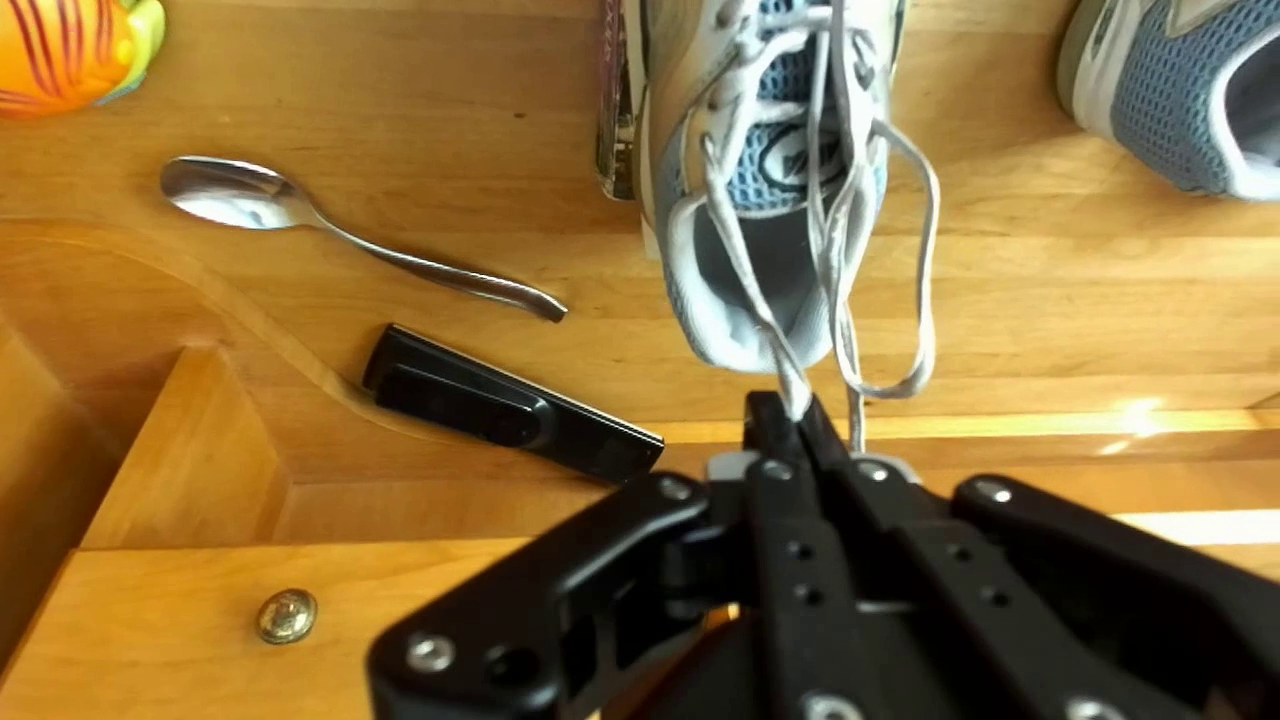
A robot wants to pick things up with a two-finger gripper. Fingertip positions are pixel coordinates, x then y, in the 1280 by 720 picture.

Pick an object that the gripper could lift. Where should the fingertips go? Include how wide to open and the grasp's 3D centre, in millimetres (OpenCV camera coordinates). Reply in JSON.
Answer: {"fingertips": [[771, 348], [983, 331]], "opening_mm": 72, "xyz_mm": [79, -8, 251]}

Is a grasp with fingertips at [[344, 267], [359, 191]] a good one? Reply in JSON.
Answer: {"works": true}

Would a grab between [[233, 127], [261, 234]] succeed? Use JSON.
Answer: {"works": true}

